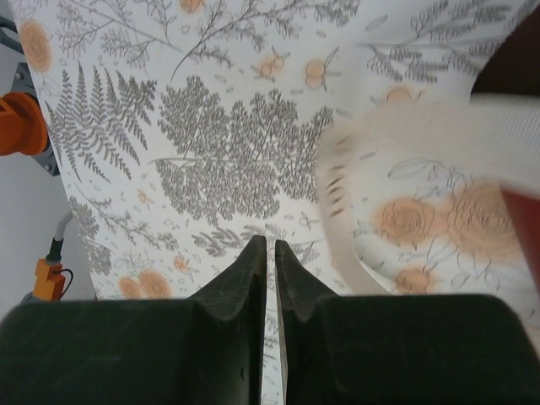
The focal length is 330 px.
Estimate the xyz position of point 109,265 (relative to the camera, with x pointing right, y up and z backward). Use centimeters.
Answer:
(-16.6, -6.6, -34.7)

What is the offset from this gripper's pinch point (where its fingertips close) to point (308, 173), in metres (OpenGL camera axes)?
(0.025, 0.037, -0.056)

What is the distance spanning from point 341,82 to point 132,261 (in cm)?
25.7

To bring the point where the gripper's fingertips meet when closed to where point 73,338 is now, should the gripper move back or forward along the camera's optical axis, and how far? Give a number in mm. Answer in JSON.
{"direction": "back", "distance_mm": 114}

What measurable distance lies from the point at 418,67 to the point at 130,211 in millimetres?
254

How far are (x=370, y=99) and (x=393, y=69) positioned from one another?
0.059ft

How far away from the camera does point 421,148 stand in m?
0.171

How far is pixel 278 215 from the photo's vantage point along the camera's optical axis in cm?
22.7

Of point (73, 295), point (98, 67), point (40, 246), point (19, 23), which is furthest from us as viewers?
point (73, 295)

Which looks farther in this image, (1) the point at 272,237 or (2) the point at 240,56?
(1) the point at 272,237

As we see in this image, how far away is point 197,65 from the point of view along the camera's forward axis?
0.709ft

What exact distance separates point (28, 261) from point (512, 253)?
0.456 meters

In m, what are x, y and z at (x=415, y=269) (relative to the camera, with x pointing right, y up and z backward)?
(0.088, -0.039, -0.195)

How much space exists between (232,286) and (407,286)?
0.147m

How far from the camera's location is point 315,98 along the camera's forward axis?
18.8 centimetres

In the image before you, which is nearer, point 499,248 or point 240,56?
point 499,248

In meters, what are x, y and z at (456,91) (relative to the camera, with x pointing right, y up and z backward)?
(0.090, 0.053, -0.156)

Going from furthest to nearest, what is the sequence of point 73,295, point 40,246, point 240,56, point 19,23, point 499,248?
point 73,295 > point 40,246 > point 19,23 > point 240,56 > point 499,248

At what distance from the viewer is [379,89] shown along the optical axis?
6.74 inches

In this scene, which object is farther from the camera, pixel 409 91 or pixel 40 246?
pixel 40 246

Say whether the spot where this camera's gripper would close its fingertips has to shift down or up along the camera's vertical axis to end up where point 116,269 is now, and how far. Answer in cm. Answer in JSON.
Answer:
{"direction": "down", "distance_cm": 5.1}

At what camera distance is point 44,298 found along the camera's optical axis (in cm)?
39.8

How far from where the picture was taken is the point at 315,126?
0.636ft

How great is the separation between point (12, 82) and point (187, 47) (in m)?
0.256

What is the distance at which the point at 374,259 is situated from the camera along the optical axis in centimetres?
20.5

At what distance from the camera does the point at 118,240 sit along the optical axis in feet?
1.062

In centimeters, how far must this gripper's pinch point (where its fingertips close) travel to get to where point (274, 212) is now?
8.0
